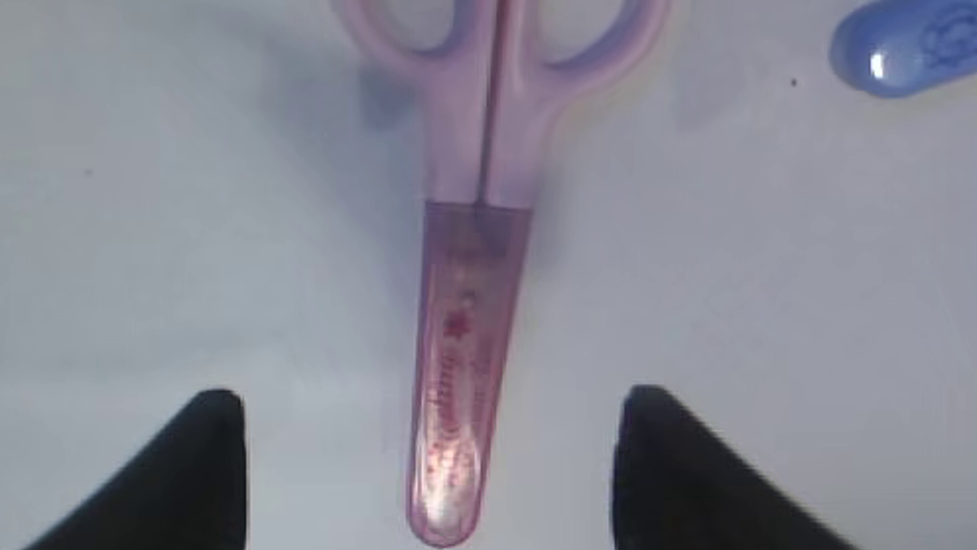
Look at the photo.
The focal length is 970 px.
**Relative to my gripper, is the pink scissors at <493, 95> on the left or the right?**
right

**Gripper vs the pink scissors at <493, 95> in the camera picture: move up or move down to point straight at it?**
up

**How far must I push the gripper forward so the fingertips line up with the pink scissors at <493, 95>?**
0.061 m

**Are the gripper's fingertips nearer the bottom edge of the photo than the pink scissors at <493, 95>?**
yes

